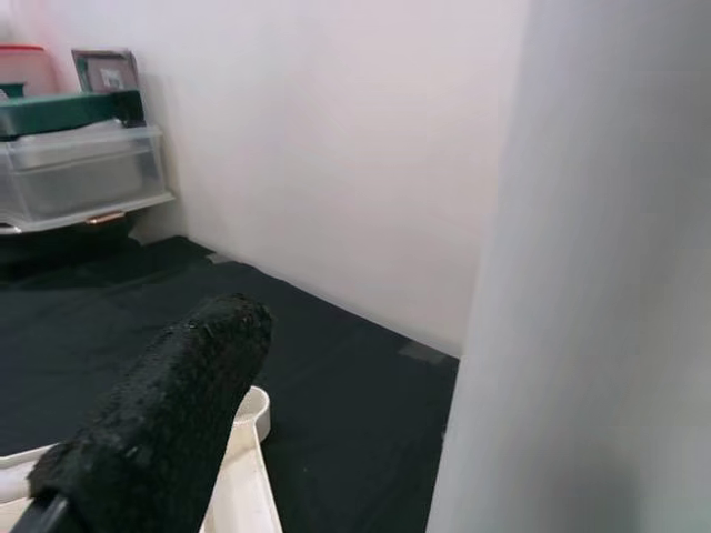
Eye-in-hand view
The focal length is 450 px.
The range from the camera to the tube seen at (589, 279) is 0.09 meters.
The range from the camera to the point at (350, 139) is 0.60 meters.
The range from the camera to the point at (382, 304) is 0.66 meters.
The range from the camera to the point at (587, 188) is 0.09 meters.
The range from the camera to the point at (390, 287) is 0.64 meters.
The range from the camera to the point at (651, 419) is 0.08 meters.
